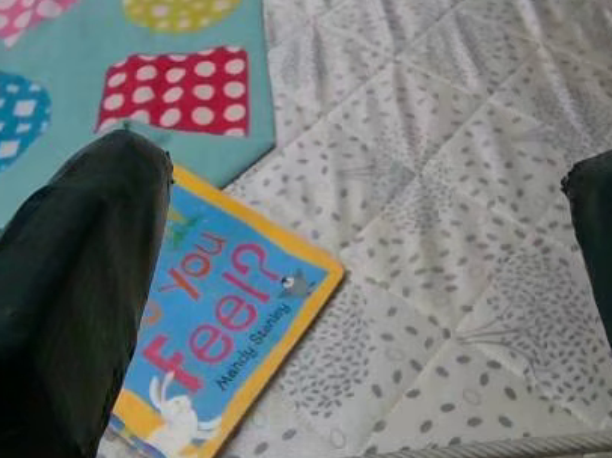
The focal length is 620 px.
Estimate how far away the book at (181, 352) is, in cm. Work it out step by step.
Real span ≈ 16.2 cm
Edge pixels: (130, 441), (261, 217)
Apparent span = √((261 - 130)² + (441 - 217)²) = 259 px
Distance = focal length × real span / apparent span = 620 × 16.2 / 259 = 38.8 cm
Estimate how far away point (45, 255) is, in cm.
6.4
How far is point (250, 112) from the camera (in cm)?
51.9
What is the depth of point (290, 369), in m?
0.38
